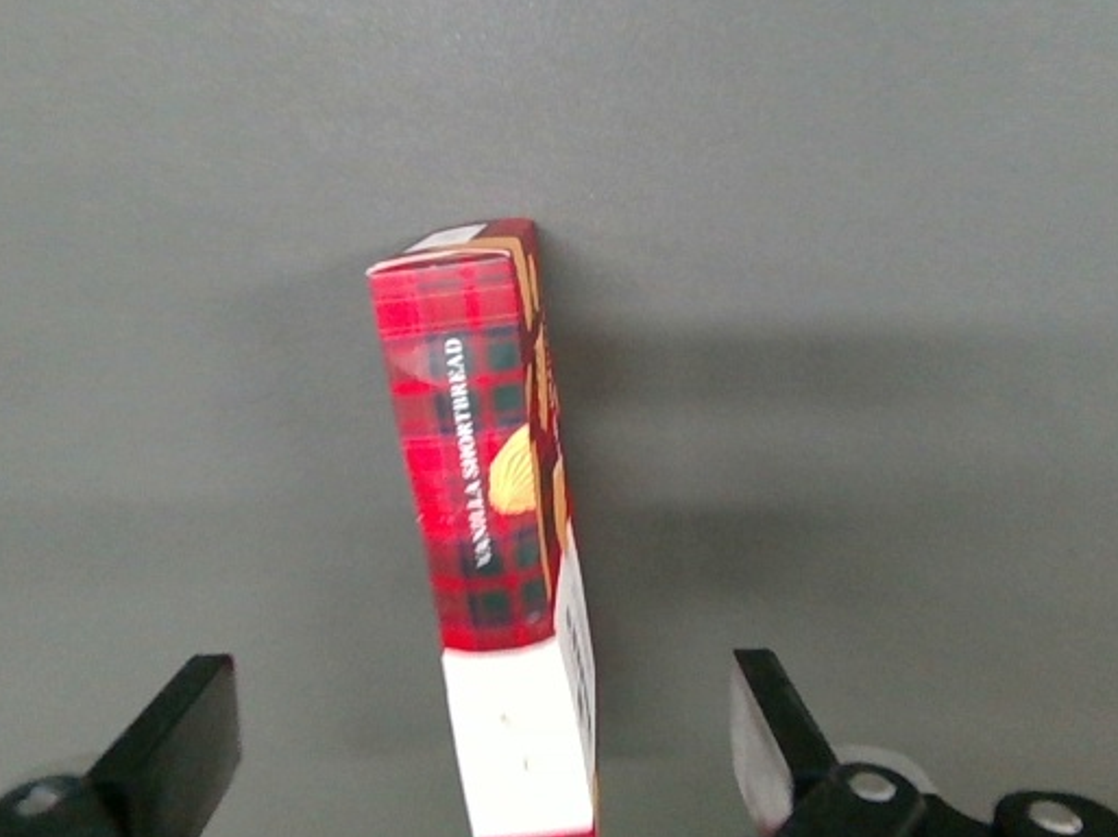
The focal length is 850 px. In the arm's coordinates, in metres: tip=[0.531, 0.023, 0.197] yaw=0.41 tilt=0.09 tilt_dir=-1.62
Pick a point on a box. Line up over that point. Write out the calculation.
Box: pixel (484, 550)
Where the gripper would land: (506, 501)
Error right in the image ~ -0.006 m
Error up in the image ~ -0.015 m
Image right, in the arm's axes = (cos(yaw), sin(yaw)) = (cos(0.41), sin(0.41)) = (0.917, 0.399)
Image up, in the arm's axes = (-sin(yaw), cos(yaw)) = (-0.399, 0.917)
Move = error right * image right + error up * image up = -0.006 * (0.917, 0.399) + (-0.015) * (-0.399, 0.917) = (0.000, -0.016) m
New position = tip + move = (0.531, 0.023) + (0.000, -0.016) = (0.531, 0.007) m
Length of the move = sqrt(0.000**2 + (-0.016)**2) = 0.016 m
Lined up before the move (within 0.02 m)? 0.016 < 0.02, so yes
